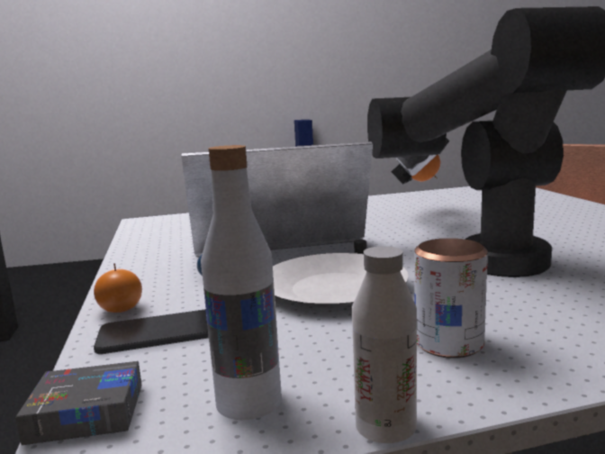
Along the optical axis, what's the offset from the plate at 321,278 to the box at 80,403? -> -33.2 cm
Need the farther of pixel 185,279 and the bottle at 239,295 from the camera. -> pixel 185,279
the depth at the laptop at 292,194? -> 90.4 cm
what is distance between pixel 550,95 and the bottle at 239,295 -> 48.1 cm
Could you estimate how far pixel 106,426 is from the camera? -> 45.5 cm
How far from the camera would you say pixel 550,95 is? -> 65.9 cm
